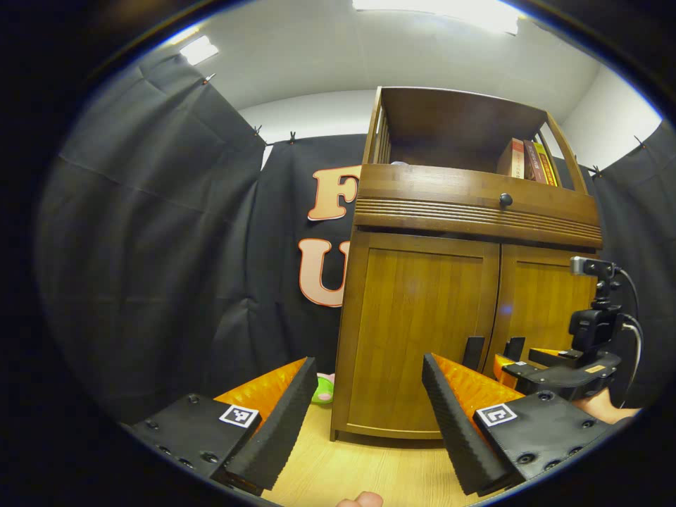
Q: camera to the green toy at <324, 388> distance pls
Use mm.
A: 586
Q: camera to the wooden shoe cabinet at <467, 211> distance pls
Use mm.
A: 346
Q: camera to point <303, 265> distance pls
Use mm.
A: 1017
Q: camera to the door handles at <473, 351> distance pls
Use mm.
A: 291
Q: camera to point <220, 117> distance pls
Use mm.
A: 767
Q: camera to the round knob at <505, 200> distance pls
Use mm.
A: 314
